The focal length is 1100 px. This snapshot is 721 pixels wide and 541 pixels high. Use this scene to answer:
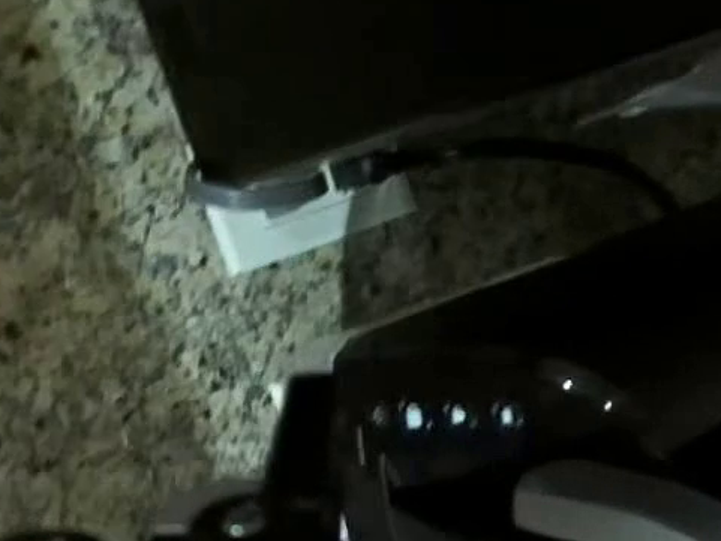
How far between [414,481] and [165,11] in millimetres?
203

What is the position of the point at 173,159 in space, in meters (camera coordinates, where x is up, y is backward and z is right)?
(0.053, -0.541, -0.089)

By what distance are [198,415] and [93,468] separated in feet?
0.180

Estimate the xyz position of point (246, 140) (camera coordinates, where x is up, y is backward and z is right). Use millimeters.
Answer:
(47, -407, -41)

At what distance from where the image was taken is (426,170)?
1.982 feet

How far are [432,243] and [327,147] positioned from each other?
257mm

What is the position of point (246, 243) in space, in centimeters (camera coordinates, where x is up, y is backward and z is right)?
(1.3, -55.2, -5.6)

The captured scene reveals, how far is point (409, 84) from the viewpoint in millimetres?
300

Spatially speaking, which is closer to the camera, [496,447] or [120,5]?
[496,447]

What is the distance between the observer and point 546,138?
1.977 feet

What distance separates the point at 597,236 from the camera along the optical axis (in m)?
0.655

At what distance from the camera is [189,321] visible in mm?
541

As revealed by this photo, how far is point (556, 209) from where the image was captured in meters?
0.647

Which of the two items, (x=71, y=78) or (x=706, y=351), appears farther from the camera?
(x=71, y=78)

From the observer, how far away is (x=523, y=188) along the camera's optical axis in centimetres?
63.6

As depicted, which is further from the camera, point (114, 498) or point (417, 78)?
point (114, 498)

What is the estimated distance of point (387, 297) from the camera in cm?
59.2

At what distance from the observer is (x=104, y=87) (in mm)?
526

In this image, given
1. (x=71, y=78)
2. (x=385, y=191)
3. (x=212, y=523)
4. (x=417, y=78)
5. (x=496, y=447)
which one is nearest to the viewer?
(x=212, y=523)

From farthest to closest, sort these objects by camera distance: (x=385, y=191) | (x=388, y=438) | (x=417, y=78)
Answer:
(x=385, y=191) > (x=388, y=438) > (x=417, y=78)

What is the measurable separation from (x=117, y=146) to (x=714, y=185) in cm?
31.4

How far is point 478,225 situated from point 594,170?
3.11 inches

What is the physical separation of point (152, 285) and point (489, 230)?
0.198 m
